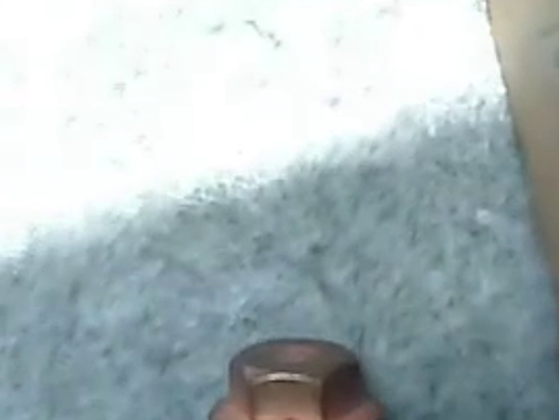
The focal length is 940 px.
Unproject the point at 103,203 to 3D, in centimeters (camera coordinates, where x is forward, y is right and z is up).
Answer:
(12.2, -2.3, 0.1)

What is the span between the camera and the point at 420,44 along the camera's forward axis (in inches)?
4.87

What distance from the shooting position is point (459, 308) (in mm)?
124

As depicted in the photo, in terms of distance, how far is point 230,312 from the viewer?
0.403 feet

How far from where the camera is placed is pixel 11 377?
0.12 meters

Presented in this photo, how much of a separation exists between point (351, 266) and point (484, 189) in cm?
2.0

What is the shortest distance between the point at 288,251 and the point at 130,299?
0.071ft

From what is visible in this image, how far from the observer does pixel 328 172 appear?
4.86 inches

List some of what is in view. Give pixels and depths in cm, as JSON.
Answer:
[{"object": "copper bolt", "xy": [293, 398], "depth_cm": 11.1}]

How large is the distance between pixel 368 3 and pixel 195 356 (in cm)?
5.1

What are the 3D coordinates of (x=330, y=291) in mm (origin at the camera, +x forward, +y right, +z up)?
(123, 7, -11)

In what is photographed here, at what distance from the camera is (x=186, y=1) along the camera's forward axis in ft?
0.40

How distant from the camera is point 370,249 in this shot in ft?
0.41

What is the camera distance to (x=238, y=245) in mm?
123

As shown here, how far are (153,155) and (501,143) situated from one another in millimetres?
45
